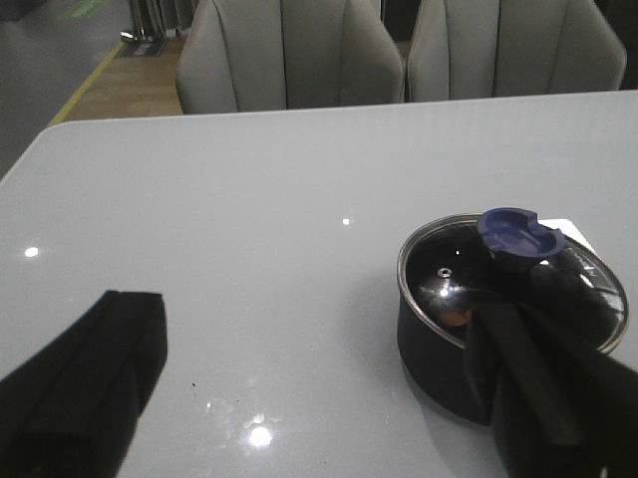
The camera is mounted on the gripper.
Question: Point (469, 75) — depth?
Answer: Around 1169 mm.

Question: From where this photo was taken, how far away is point (176, 90)?
Answer: Around 1021 mm.

Question: Tell me the distance from the viewpoint to point (532, 163).
Answer: Around 720 mm.

Question: Camera-to-point (542, 230) range?
Answer: Around 371 mm.

Question: Is the gap between the camera and point (194, 384) smaller than 900 mm? (yes/no)
Answer: Yes.

Question: How much distance lies between point (176, 90) and point (194, 384), point to point?
Answer: Around 750 mm.

